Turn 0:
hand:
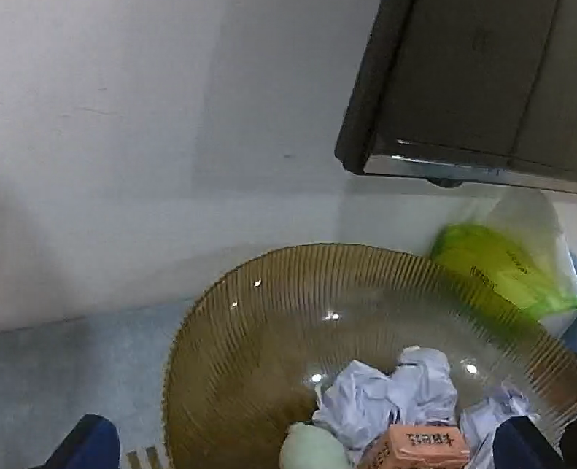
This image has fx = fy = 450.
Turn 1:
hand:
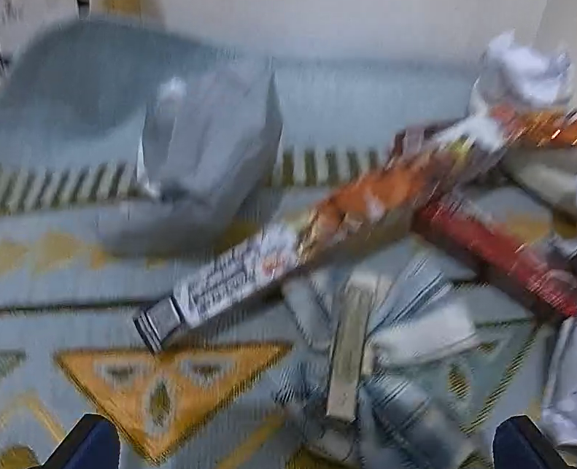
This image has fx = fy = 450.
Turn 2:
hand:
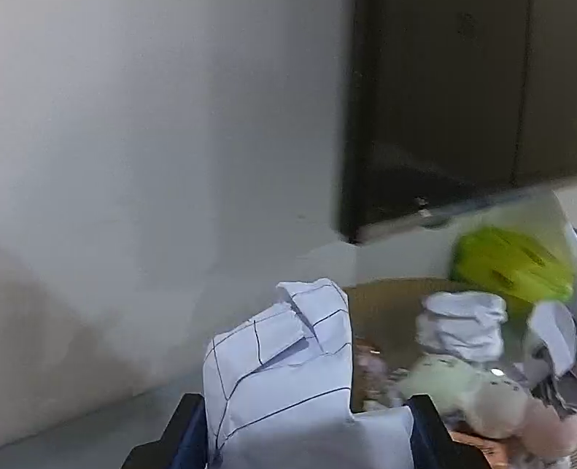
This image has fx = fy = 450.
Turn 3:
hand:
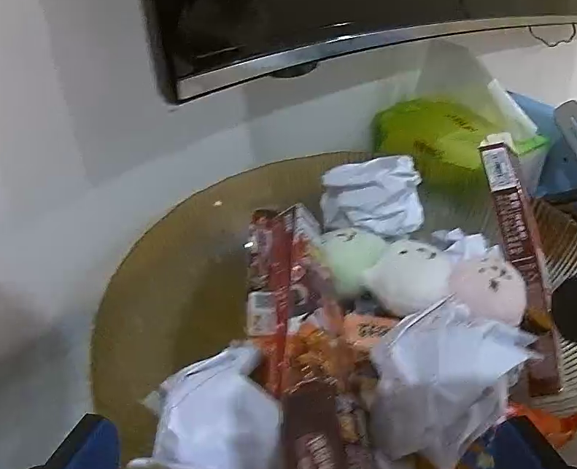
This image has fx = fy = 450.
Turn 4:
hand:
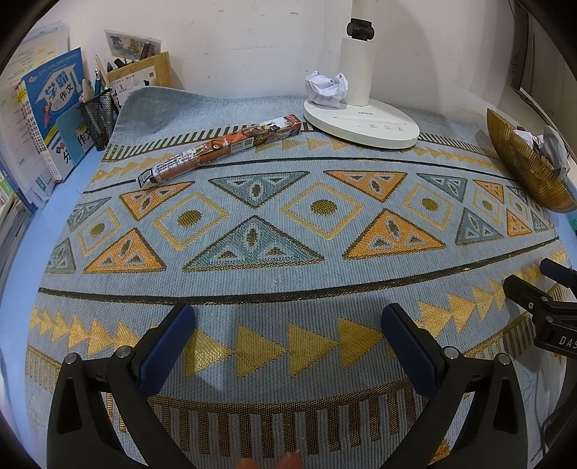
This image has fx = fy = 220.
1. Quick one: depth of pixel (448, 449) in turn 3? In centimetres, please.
13.7 cm.
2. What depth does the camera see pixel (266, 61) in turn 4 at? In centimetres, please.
28.5 cm.
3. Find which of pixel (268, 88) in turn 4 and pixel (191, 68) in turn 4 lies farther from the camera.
Pixel (268, 88) in turn 4.
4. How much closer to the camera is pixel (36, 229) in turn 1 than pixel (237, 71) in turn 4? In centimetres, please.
11.6 cm.
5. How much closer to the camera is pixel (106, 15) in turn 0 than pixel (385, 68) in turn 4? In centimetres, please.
11.5 cm.
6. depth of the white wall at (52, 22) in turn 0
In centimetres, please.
18.5 cm.
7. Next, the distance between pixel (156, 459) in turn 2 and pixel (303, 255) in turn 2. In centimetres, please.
24.5 cm.
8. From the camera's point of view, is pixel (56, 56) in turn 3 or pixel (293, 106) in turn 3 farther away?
Pixel (293, 106) in turn 3.
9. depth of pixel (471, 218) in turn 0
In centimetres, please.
39.3 cm.
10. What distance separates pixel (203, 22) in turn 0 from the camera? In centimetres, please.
20.8 cm.
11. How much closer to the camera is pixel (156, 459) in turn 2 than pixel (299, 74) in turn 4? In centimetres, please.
23.8 cm.
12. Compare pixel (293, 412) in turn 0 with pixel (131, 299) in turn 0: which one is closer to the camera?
Pixel (293, 412) in turn 0.
